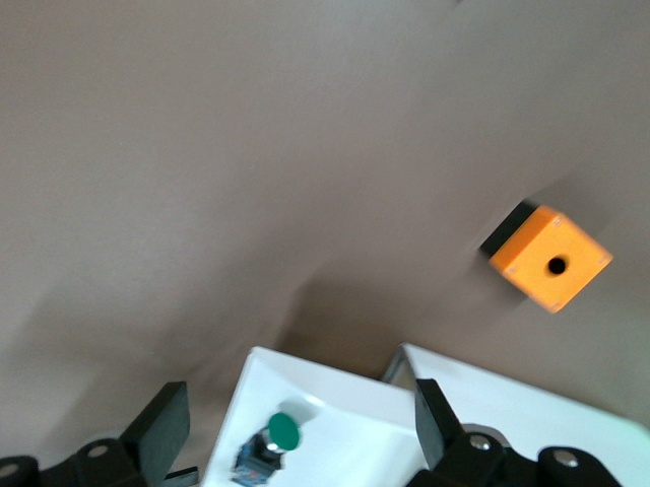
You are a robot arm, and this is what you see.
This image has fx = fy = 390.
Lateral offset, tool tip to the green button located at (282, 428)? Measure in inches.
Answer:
1.2 inches left
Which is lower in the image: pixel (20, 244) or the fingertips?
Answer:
the fingertips
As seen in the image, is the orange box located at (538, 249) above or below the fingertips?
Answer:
above
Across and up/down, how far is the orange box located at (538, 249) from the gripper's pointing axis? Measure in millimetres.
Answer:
210 millimetres right; 32 millimetres up
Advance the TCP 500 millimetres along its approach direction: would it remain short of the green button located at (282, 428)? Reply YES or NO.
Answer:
NO
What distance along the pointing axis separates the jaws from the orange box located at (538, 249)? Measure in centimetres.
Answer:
20.4 centimetres
